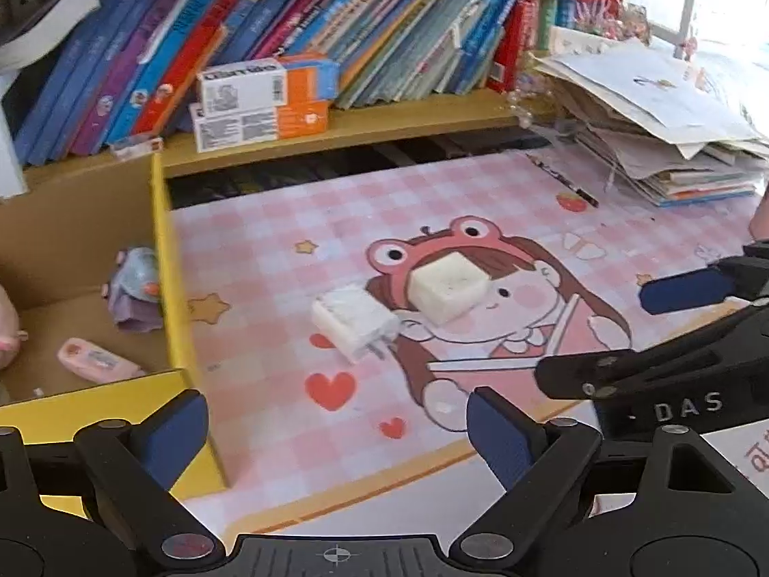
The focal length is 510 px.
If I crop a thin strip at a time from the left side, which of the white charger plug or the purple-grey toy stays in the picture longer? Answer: The white charger plug.
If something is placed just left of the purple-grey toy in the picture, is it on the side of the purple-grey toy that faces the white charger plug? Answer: No.
